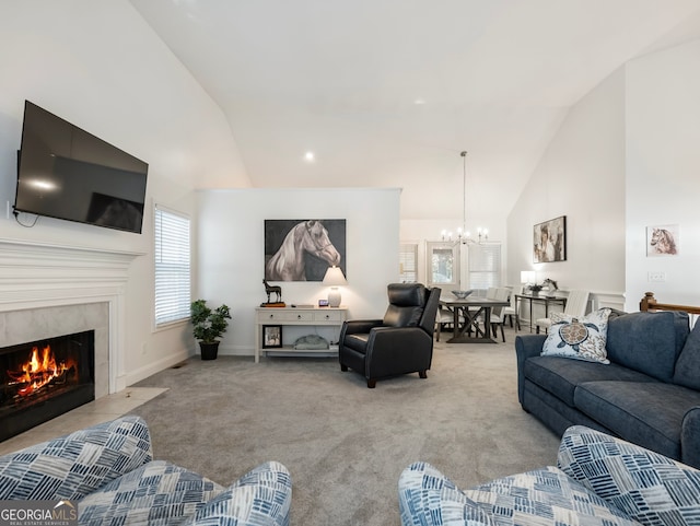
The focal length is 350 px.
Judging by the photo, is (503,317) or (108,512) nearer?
(108,512)

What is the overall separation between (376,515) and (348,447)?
65 cm

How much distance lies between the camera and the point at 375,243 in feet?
16.1

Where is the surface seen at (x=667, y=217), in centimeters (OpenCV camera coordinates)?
(373, -54, 412)

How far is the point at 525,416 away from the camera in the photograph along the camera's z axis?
276 centimetres

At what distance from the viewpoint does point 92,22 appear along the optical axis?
2.94 metres

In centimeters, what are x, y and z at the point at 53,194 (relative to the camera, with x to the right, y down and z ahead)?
(-206, -48, 244)

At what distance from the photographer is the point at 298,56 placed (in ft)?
13.7

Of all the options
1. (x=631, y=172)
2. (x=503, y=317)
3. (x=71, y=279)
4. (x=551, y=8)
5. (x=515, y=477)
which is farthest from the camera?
(x=503, y=317)

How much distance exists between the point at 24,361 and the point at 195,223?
8.73ft

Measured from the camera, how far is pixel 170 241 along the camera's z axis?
432 cm

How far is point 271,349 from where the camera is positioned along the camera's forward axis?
4.56 meters

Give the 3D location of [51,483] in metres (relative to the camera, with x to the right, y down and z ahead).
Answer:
(-0.85, 0.63, 1.00)

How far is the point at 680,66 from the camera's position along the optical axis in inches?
158

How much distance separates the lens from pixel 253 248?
4977mm

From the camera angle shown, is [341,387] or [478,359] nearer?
[341,387]

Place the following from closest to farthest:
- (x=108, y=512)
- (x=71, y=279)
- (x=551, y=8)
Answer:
(x=108, y=512) < (x=71, y=279) < (x=551, y=8)

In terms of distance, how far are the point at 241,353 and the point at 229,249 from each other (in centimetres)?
147

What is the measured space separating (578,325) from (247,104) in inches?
203

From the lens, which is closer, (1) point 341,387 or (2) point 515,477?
(2) point 515,477

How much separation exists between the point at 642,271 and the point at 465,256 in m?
4.57

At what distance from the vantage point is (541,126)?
5.88 metres

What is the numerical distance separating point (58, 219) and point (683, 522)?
365 cm
